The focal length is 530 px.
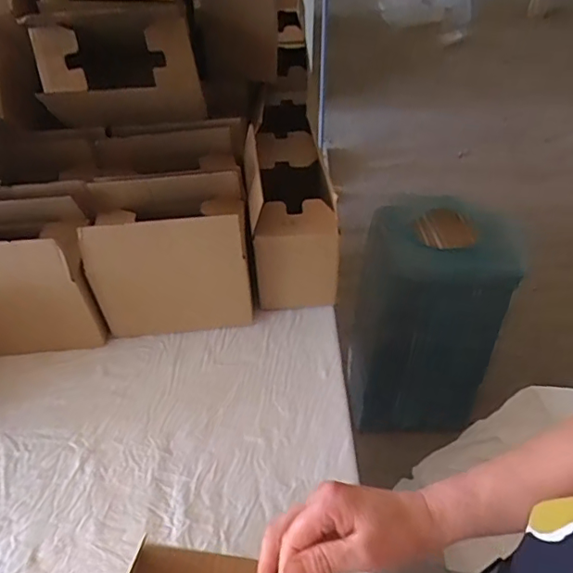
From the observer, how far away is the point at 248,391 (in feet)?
2.599

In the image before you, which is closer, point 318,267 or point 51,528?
point 51,528

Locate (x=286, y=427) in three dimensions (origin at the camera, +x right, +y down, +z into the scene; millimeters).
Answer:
(-1, 200, 742)

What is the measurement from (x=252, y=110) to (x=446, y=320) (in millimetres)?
651

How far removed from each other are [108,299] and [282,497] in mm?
391

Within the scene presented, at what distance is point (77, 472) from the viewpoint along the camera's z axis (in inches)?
27.76

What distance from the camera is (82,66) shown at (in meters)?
0.837

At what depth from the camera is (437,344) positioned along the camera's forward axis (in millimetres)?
1305

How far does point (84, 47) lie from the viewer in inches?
32.52

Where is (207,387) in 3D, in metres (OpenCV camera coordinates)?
(-0.120, 0.152, 0.796)

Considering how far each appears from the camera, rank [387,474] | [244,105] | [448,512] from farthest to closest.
1. [387,474]
2. [244,105]
3. [448,512]

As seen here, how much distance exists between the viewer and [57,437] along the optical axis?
744 mm

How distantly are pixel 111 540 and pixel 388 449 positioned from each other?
101.7 cm

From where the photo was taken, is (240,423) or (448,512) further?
(240,423)

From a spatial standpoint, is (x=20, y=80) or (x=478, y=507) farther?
(x=20, y=80)

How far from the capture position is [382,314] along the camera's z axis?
4.218 feet

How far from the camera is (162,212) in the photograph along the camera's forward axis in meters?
0.843

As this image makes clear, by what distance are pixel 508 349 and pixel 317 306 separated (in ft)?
3.364

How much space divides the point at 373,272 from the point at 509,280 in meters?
0.295

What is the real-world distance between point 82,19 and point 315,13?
194.4 centimetres

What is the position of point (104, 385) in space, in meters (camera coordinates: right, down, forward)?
(-0.278, 0.151, 0.803)

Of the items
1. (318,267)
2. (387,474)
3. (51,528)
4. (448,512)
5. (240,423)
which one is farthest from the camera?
(387,474)

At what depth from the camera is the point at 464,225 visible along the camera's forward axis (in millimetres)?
1327
